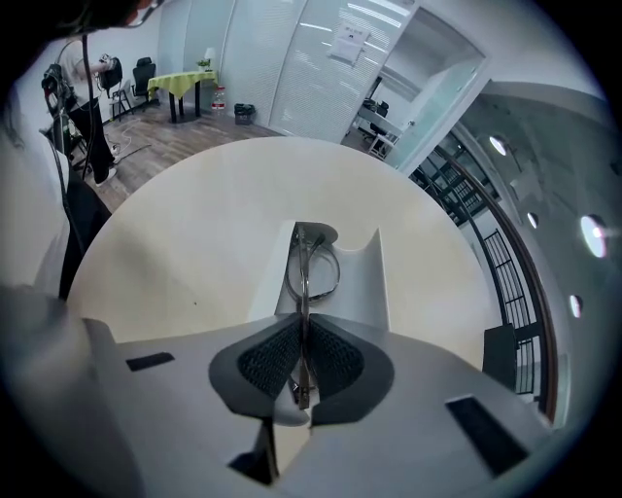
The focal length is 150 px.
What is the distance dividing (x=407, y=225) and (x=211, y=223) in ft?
1.079

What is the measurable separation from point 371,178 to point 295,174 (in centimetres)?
19.1

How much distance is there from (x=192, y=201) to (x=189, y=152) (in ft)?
6.032

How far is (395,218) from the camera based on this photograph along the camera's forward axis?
25.7cm

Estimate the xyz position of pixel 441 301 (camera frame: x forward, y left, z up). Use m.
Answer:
(0.194, -0.231, -0.098)

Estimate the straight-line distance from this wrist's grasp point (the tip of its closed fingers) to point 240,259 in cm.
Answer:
7.5

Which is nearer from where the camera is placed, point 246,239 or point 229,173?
point 246,239

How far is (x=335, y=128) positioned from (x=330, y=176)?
2025 mm

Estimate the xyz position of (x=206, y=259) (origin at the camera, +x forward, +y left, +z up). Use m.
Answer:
(0.123, 0.097, -0.014)

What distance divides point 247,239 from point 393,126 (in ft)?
12.256

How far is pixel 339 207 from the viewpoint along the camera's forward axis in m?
0.217

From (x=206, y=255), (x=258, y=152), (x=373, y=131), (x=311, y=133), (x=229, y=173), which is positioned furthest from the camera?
(x=373, y=131)

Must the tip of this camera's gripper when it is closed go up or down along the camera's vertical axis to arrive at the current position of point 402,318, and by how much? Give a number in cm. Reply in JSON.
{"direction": "down", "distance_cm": 4.1}

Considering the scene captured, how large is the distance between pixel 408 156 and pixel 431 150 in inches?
11.90

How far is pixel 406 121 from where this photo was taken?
2.037m

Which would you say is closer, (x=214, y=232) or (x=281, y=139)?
(x=214, y=232)

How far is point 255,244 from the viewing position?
14.5 cm

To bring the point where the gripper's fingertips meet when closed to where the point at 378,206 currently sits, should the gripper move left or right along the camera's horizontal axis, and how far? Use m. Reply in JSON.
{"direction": "right", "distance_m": 0.139}

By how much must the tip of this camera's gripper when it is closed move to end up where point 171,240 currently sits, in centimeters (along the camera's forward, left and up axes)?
(1.2, 13.3, 5.7)

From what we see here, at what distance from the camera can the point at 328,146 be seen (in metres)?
0.322

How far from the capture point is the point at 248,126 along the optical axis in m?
1.741

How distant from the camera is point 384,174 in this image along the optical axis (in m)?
0.348

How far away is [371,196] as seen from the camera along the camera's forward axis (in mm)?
265

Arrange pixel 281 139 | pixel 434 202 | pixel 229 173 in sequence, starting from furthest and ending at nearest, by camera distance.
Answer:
pixel 434 202, pixel 281 139, pixel 229 173

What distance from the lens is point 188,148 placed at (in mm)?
1203

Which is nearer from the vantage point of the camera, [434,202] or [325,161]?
[325,161]

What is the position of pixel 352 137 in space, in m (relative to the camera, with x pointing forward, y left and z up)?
(2.944, -1.034, 2.528)
